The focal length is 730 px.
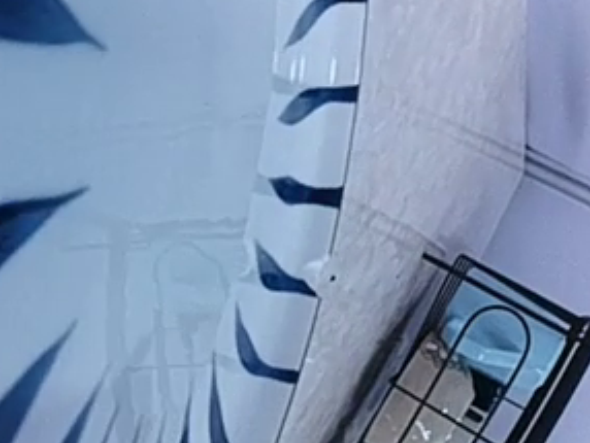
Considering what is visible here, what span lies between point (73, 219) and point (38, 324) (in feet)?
0.09

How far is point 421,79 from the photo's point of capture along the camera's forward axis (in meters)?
0.37

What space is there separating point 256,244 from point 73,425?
0.10 meters

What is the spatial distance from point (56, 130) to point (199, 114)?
0.181 feet

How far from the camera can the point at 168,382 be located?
10.00 inches

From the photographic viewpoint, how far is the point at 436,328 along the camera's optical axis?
2.054 feet

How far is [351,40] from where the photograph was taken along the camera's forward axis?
266 millimetres

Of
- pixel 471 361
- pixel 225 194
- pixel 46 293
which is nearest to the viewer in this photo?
pixel 46 293

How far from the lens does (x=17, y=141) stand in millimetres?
137

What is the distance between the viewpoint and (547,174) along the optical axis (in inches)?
38.69

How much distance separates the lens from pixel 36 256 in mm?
158

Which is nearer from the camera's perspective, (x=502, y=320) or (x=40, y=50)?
(x=40, y=50)

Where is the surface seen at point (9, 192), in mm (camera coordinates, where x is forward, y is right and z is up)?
(141, -58, 6)

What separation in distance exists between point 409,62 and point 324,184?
0.08 m

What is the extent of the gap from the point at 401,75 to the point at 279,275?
0.363 feet

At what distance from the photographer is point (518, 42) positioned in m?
0.55

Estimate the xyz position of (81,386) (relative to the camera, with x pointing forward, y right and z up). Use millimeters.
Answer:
(200, -60, -48)

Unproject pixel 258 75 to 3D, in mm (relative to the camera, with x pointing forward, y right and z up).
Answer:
(217, -10, 44)

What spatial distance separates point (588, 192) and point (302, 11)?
846mm

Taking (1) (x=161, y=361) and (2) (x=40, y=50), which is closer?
(2) (x=40, y=50)

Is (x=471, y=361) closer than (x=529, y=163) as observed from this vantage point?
Yes

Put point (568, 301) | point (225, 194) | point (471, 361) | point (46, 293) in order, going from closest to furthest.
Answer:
point (46, 293) < point (225, 194) < point (471, 361) < point (568, 301)

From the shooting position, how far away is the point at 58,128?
0.15 metres
